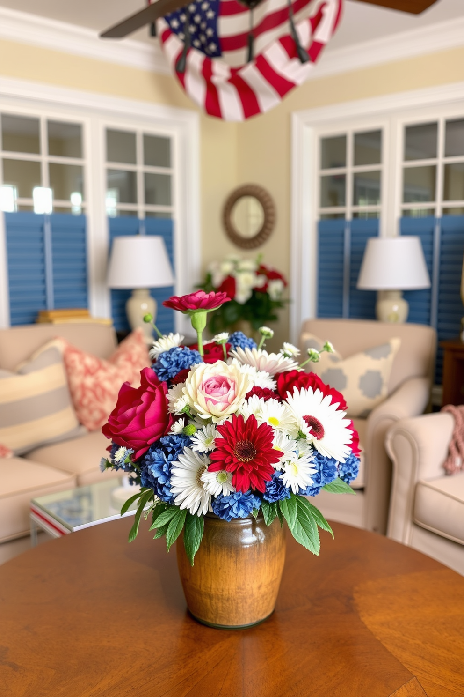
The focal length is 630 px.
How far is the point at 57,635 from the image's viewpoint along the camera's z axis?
114 centimetres

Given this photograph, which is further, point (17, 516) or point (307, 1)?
point (307, 1)

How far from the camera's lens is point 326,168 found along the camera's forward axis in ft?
13.1

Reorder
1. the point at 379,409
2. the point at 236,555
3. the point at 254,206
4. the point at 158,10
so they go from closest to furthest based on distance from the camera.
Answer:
the point at 236,555 < the point at 158,10 < the point at 379,409 < the point at 254,206

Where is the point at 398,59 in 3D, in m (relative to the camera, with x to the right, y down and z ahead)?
(0.92, -1.60, 3.49)

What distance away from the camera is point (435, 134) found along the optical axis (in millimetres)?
3510

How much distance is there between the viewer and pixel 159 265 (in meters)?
3.64

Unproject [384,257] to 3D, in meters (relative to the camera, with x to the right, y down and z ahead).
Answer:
(0.80, -0.47, 3.30)

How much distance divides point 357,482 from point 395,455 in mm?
248

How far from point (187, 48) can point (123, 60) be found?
1617mm

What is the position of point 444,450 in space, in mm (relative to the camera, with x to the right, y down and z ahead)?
(777, 373, 2303)

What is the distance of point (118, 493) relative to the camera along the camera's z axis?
211 cm

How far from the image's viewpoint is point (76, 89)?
11.6 feet

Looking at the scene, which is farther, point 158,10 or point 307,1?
point 307,1

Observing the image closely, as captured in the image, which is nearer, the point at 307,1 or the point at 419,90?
the point at 307,1

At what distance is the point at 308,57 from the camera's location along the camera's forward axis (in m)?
2.17

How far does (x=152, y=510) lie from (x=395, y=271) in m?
2.49

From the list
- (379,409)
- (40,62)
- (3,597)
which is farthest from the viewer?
(40,62)

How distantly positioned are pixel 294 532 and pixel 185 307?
1.33 feet

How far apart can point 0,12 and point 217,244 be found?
1.90m

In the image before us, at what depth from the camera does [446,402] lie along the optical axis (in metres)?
3.10

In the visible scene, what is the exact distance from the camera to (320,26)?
2748 mm

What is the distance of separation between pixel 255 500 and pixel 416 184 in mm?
3070
